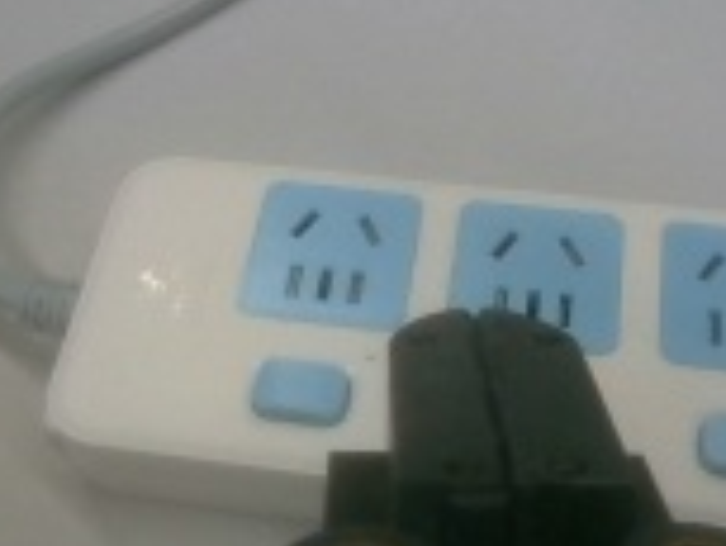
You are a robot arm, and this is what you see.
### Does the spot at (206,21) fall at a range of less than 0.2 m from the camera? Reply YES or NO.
NO.

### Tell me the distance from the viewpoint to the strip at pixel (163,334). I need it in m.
0.205

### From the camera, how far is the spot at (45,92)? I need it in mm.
278

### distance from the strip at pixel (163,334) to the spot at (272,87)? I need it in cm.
9.7

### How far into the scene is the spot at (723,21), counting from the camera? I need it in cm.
28.6

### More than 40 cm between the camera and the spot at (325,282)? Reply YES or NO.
NO.

